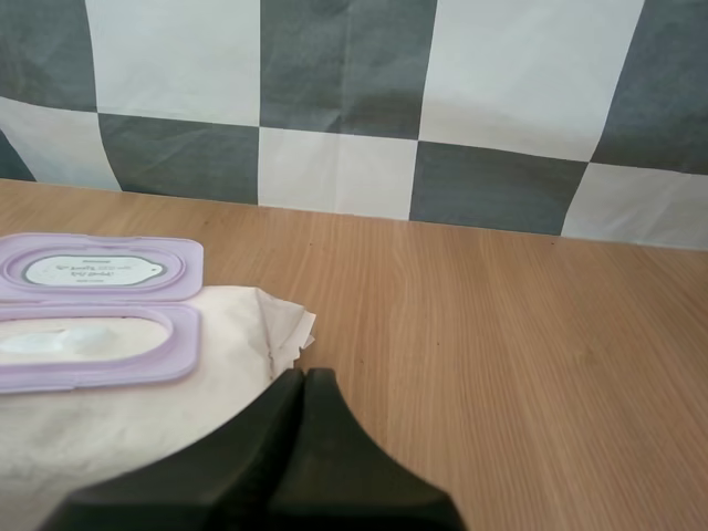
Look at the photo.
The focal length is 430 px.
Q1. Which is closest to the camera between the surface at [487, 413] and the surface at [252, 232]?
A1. surface at [487, 413]

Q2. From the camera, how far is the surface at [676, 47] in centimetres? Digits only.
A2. 33.7

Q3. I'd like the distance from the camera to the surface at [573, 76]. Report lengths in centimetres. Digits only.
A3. 36.1

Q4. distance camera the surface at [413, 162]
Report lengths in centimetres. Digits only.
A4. 42.2

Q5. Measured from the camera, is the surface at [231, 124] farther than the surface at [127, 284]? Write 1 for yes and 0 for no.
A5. 1

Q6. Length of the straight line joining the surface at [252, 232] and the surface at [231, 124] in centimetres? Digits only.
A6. 11.3

